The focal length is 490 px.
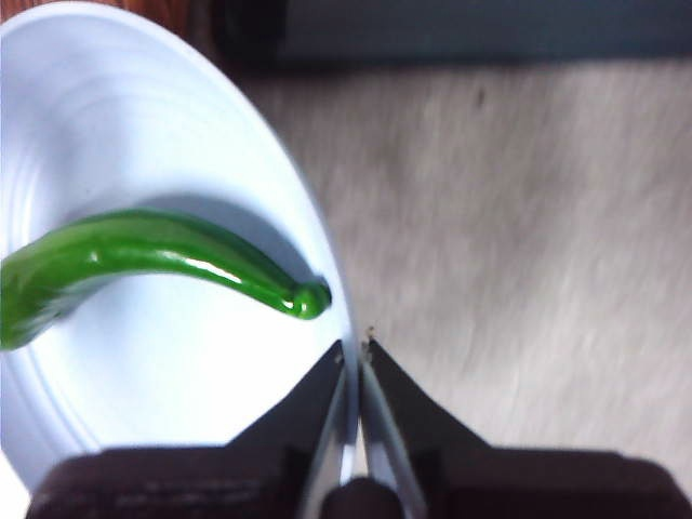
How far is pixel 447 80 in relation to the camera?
214mm

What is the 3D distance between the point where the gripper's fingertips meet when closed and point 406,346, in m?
0.111

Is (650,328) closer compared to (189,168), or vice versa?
(189,168)

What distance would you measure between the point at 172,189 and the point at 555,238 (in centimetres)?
14.6

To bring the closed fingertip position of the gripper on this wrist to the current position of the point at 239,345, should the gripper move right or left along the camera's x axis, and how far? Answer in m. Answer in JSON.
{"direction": "left", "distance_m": 0.040}

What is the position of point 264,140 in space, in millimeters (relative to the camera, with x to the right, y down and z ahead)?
(-23, -30, 123)

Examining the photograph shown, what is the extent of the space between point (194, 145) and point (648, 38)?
0.528 ft

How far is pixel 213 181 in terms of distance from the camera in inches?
6.01

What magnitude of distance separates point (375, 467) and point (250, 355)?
0.072 m

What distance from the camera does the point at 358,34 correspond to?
0.744 ft

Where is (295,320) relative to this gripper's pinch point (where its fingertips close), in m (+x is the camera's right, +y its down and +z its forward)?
(-0.019, -0.010, 0.029)

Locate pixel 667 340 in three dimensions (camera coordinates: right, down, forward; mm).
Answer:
(115, 30, 180)

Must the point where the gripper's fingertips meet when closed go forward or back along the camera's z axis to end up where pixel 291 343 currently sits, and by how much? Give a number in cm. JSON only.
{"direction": "forward", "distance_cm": 3.1}

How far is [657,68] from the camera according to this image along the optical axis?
17.6 cm

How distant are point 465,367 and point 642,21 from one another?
0.492 feet

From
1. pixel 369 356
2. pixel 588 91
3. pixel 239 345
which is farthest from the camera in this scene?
pixel 588 91

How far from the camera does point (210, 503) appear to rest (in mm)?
53

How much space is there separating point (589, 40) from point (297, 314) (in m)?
0.148

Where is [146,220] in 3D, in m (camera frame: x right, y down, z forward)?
(-0.066, -0.012, 0.154)

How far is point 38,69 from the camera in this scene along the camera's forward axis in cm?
15.4

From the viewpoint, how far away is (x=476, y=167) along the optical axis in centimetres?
21.0

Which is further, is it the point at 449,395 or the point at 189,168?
the point at 449,395

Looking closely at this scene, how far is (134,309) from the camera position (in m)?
0.182

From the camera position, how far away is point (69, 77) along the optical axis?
155mm

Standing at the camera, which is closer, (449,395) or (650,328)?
(650,328)

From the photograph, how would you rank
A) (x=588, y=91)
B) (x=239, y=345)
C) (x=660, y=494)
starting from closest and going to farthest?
(x=660, y=494) < (x=239, y=345) < (x=588, y=91)

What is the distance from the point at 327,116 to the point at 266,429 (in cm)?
18.9
